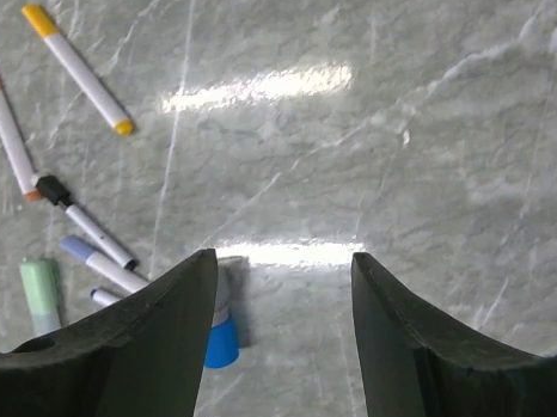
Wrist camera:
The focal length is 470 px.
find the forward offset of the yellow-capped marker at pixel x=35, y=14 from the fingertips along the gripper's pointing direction Roughly 24 cm ahead of the tips.
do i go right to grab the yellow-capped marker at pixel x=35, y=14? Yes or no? No
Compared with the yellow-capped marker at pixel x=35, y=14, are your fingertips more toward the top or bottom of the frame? The fingertips are closer to the bottom edge than the yellow-capped marker at pixel x=35, y=14.
